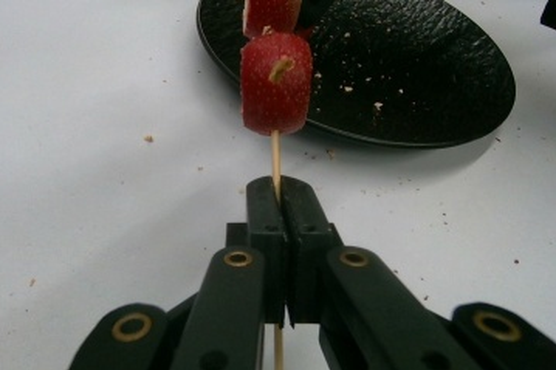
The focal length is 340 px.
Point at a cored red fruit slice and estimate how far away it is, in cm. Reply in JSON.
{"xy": [276, 58], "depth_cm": 8.5}
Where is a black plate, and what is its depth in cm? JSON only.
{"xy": [414, 81], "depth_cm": 21.8}
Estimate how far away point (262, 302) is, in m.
0.060
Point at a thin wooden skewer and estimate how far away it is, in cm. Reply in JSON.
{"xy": [276, 183], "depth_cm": 10.0}
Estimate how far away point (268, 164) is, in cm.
17.4
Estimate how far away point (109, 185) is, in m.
0.156
